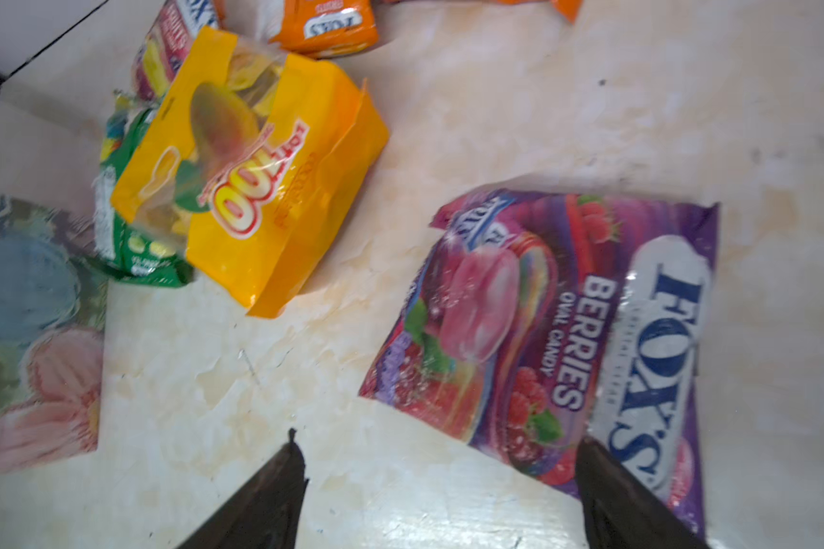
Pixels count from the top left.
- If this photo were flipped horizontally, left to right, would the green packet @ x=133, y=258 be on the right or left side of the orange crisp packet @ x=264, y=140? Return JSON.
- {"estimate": "right"}
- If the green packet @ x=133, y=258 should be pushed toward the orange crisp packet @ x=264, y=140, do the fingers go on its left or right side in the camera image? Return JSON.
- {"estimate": "left"}
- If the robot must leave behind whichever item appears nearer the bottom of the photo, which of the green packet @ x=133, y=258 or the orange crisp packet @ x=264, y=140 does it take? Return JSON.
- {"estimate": "the orange crisp packet"}
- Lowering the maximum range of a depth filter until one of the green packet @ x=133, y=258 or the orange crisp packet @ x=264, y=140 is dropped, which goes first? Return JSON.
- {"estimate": "the green packet"}
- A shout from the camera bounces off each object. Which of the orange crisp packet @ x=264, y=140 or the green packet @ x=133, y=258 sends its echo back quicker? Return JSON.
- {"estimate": "the orange crisp packet"}
